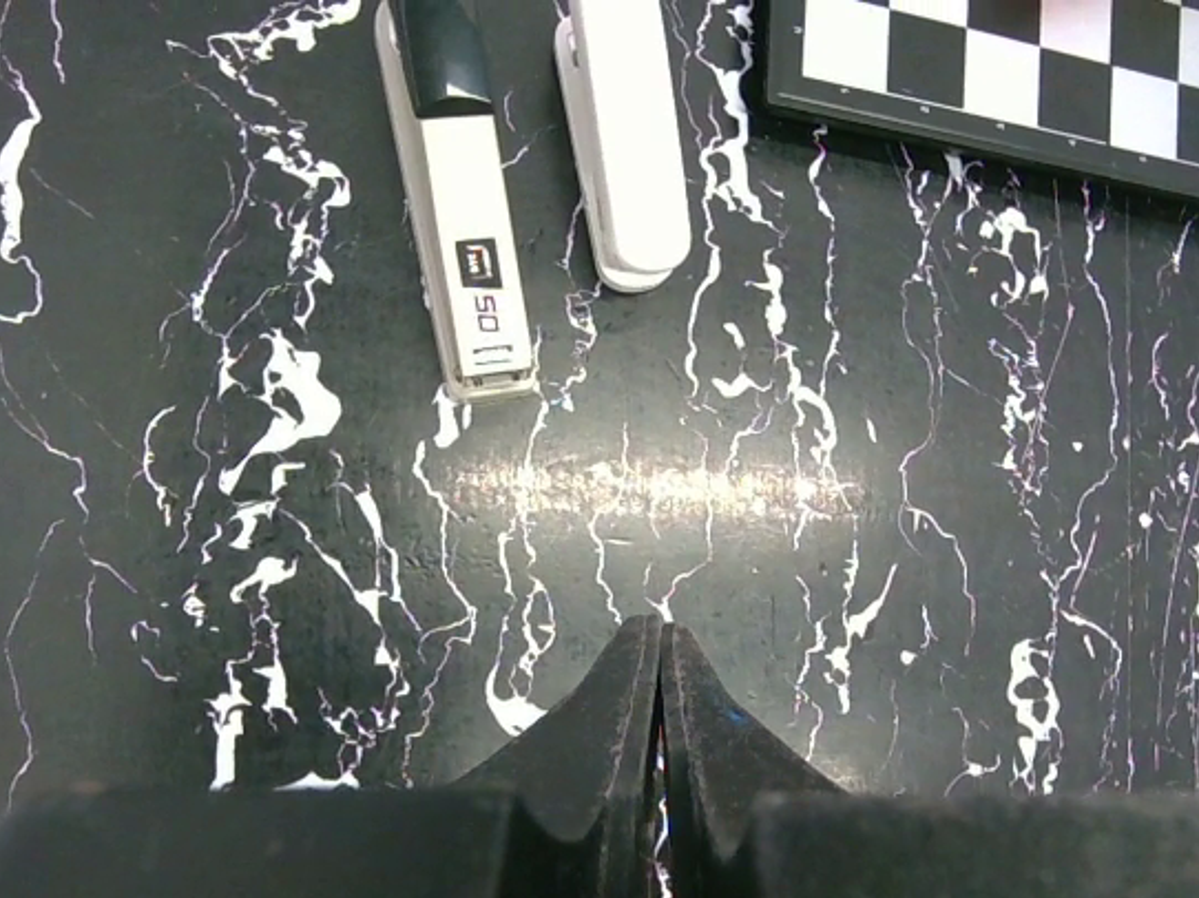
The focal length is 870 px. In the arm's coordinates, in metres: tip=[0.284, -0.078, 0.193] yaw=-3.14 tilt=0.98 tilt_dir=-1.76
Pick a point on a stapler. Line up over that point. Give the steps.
Stapler: pixel (428, 38)
Where the gripper would land: (527, 621)
Error right in the image ≈ -0.043 m
Error up in the image ≈ 0.182 m
Image right, in the arm's axes = (cos(yaw), sin(yaw)) = (cos(-3.14), sin(-3.14)) = (-1.000, -0.002)
Image up, in the arm's axes = (-sin(yaw), cos(yaw)) = (0.002, -1.000)
Move = error right × image right + error up × image up = -0.043 × (-1.000, -0.002) + 0.182 × (0.002, -1.000) = (0.043, -0.182) m
Goal = tip + move = (0.284, -0.078) + (0.043, -0.182) = (0.327, -0.260) m
Distance to move = √(0.043² + (-0.182)²) = 0.187 m
Already lined up (within 0.02 m)? 0.187 ≥ 0.02, so no
